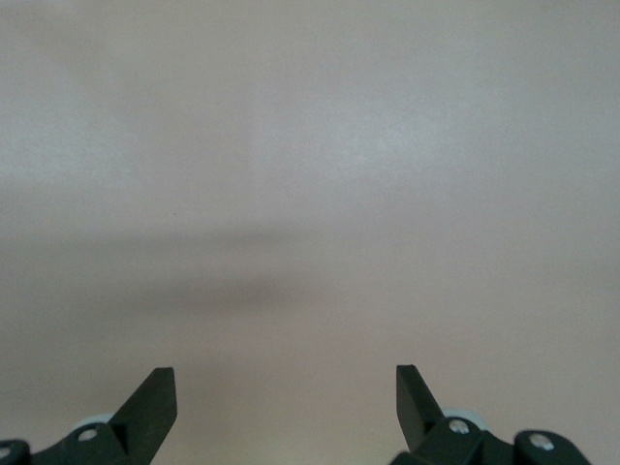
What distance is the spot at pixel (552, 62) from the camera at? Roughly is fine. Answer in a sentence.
That's 0.56 metres.
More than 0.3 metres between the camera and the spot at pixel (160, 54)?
Yep
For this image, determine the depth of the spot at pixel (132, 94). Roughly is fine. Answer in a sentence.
Its depth is about 0.57 metres.
